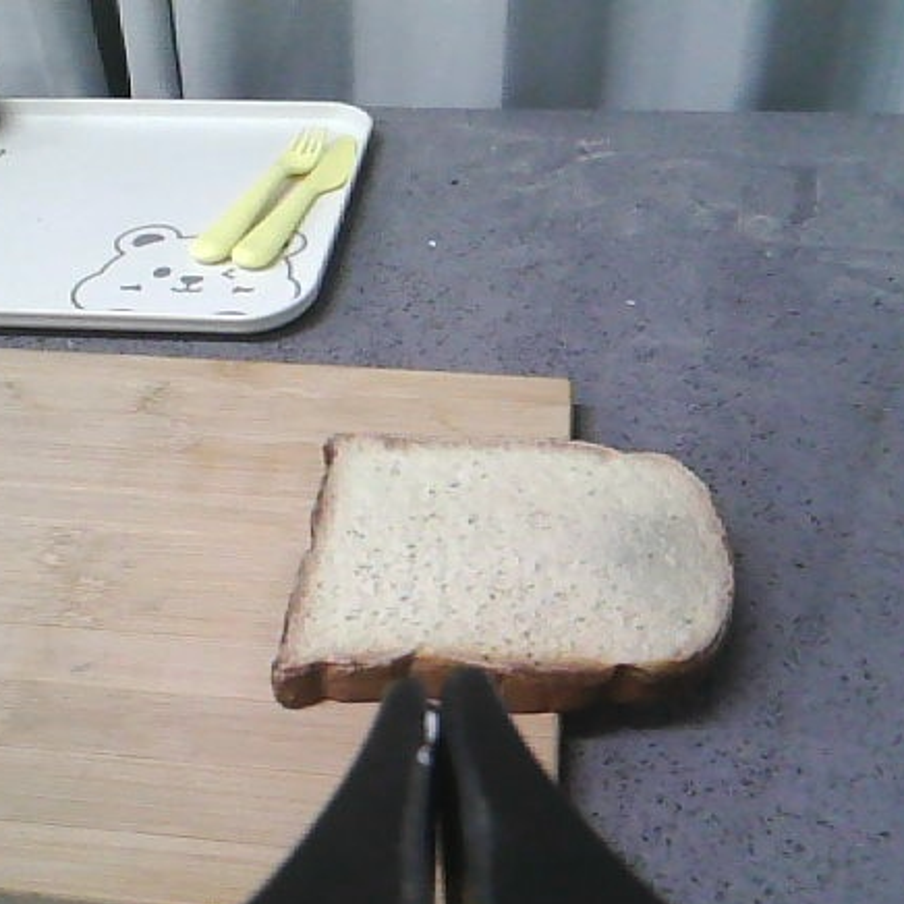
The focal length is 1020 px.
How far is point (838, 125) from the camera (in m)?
0.660
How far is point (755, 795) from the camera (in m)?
0.298
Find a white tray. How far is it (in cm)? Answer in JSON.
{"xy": [59, 218], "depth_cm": 57.7}
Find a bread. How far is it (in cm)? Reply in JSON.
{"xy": [562, 569], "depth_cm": 32.2}
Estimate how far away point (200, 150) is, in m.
0.646
